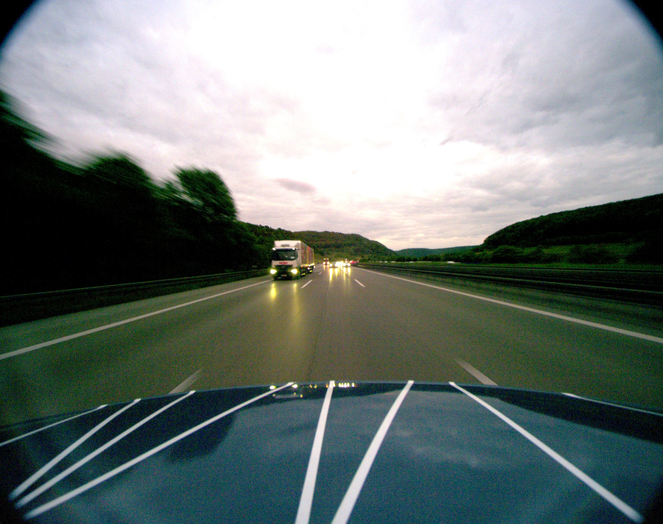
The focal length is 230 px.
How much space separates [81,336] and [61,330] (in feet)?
4.51

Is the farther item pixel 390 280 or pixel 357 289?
pixel 390 280

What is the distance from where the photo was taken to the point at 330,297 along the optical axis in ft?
37.5

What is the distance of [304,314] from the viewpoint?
760 centimetres

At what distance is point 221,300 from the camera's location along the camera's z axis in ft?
34.9

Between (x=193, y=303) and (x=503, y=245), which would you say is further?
(x=503, y=245)

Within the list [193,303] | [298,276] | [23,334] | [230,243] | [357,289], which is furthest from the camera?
[230,243]

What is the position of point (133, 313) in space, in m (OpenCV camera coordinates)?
(-7.06, 1.73, 8.26)

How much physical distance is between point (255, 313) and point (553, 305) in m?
10.5

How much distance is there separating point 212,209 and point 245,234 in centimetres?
795

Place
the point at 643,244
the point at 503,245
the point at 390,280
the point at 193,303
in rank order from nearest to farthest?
1. the point at 193,303
2. the point at 390,280
3. the point at 643,244
4. the point at 503,245

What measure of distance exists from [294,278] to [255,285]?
257 inches

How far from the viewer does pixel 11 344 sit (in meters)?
5.23

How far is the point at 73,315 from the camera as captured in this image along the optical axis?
8.20 m

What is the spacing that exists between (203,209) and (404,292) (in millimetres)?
23325

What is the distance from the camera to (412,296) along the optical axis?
1091cm

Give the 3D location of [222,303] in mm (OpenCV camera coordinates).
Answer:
(-4715, 1652, 9935)

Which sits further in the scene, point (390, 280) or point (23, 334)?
point (390, 280)

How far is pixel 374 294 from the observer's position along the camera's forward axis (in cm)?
1179

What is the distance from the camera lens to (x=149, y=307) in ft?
30.8

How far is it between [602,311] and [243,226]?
34.7 meters

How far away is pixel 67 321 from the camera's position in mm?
7204

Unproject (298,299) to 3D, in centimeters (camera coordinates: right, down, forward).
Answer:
(-151, 158, 1040)
